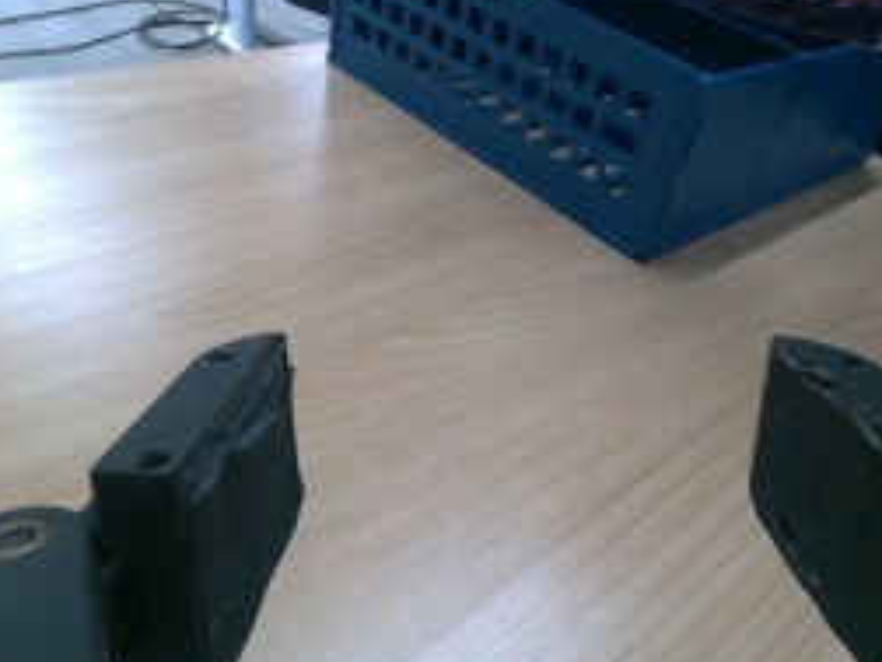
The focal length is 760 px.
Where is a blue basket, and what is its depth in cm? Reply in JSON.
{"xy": [666, 113], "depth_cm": 32.2}
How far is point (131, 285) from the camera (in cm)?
28.6
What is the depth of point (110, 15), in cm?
193.8
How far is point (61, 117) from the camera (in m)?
0.366
